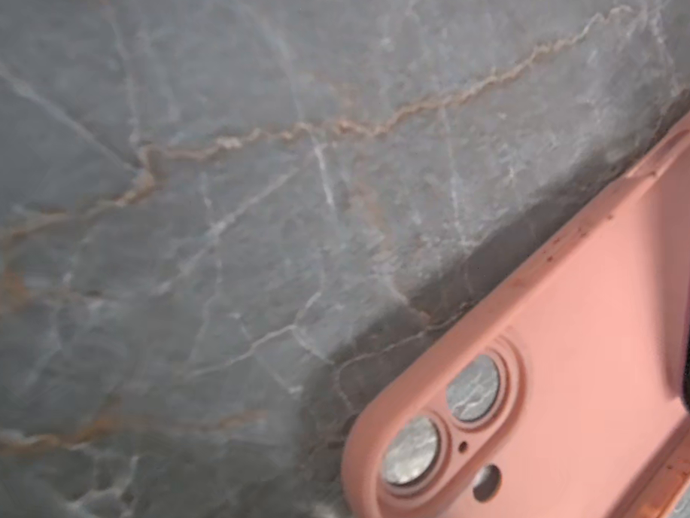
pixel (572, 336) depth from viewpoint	104 mm.
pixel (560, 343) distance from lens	103 mm.
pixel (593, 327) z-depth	106 mm.
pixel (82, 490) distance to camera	77 mm.
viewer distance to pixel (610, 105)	110 mm.
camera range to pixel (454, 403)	96 mm.
